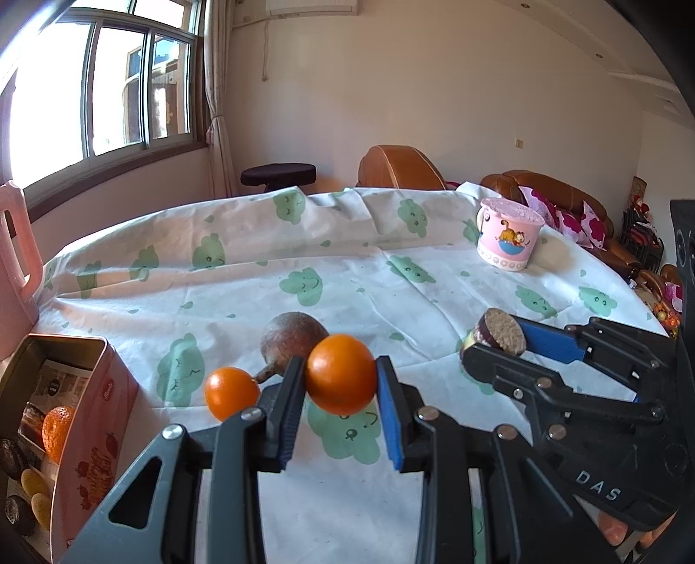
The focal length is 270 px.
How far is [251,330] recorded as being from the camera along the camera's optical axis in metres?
0.212

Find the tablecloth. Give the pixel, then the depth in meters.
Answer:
(330, 278), 0.282 meters

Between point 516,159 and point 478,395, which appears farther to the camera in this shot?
point 516,159

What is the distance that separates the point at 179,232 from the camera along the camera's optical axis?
0.293 meters

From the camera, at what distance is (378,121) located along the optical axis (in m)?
1.936

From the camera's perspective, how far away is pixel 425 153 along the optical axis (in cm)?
207.4

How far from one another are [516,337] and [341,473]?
12.2cm

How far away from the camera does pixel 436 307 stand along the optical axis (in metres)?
0.243

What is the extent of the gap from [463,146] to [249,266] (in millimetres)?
2525

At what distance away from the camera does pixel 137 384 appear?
0.507ft

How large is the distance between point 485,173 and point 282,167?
1.917 m

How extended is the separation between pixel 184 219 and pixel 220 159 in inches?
78.17

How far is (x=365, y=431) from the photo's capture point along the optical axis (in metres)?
0.148

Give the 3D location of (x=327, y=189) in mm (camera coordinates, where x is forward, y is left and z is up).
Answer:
(2305, 116, 986)

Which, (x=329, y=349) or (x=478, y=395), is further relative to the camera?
(x=478, y=395)

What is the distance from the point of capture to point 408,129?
195.7cm

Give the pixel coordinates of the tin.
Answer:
(94, 417)

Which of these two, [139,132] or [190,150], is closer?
[139,132]

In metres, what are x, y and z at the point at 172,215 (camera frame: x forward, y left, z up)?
(0.296, 0.227, 0.111)
